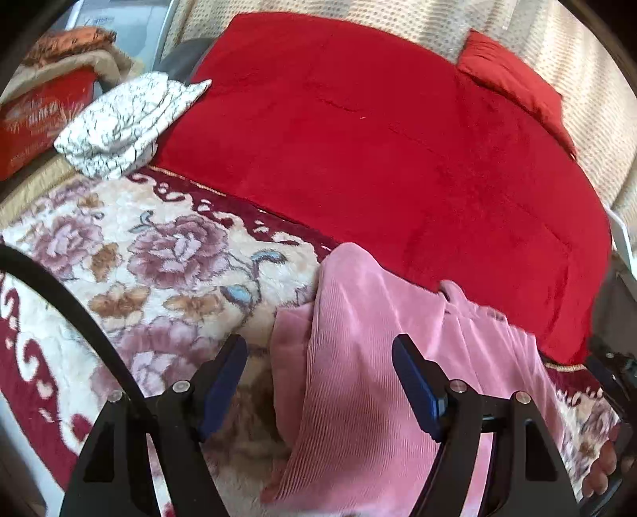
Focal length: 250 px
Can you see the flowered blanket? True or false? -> true
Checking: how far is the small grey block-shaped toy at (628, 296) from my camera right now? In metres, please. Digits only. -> small grey block-shaped toy not visible
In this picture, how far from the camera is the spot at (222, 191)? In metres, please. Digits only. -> 0.405
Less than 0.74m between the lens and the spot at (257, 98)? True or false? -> true
